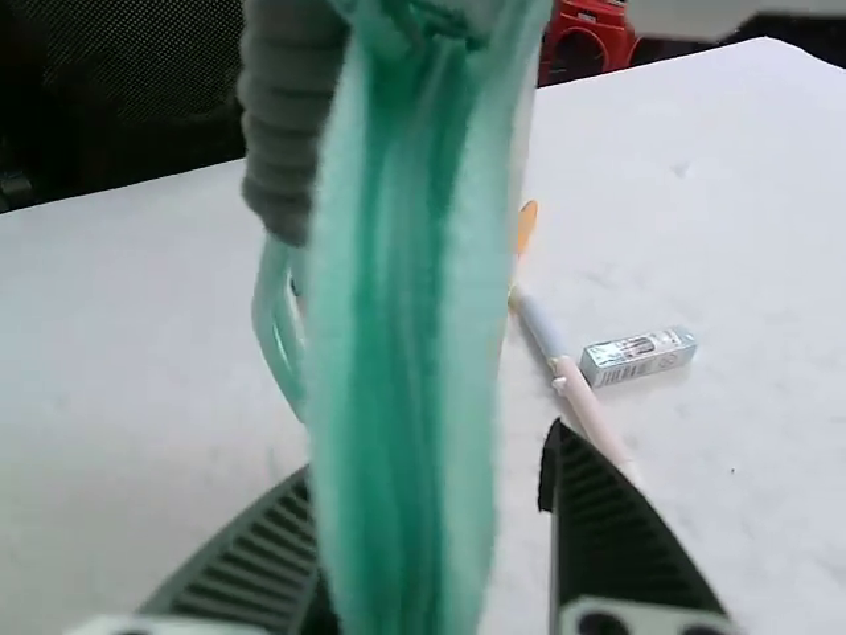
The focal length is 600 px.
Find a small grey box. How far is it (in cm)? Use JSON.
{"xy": [637, 355], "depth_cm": 30.5}
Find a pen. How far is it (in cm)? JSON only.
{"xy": [562, 364], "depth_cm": 30.7}
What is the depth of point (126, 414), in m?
0.293
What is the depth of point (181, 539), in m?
0.249
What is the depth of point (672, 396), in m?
0.303
